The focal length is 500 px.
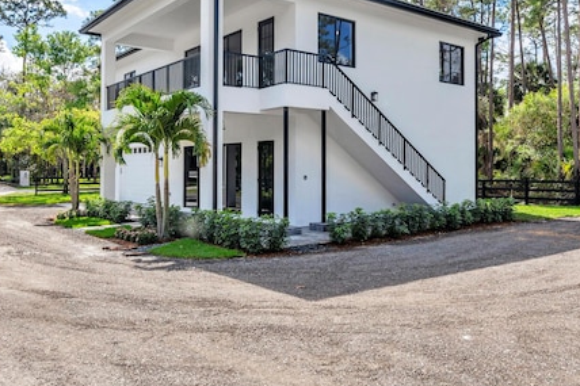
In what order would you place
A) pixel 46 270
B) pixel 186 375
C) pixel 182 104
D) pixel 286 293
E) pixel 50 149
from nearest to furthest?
pixel 186 375
pixel 286 293
pixel 46 270
pixel 182 104
pixel 50 149

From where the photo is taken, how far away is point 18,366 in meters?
4.43

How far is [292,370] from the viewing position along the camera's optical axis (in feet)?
14.4

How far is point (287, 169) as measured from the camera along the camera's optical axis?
12.8 metres

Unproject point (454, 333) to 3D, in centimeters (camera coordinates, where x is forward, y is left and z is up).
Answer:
(535, -174, -149)

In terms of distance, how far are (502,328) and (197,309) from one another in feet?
11.6

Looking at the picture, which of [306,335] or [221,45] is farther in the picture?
[221,45]

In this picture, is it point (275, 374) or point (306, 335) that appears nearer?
point (275, 374)

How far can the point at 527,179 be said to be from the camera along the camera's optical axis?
69.9 feet

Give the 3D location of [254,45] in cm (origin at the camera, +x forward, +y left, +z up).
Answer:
(1431, 105, 430)

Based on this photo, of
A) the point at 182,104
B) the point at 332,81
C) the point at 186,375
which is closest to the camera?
the point at 186,375

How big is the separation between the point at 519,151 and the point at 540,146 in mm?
1860

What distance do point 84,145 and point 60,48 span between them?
51.5 ft

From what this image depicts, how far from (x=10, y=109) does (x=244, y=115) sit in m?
23.7

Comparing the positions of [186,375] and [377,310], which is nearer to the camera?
[186,375]

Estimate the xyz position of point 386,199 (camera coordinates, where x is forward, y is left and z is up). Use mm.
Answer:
(14957, -2896, -194)

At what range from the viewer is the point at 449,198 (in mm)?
16341

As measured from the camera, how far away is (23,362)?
4521 mm

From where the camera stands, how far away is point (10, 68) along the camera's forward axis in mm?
45561

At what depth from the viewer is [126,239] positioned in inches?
460

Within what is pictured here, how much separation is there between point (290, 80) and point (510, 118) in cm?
1960

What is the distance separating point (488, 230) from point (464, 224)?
2.39 ft

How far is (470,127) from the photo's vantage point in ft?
56.5
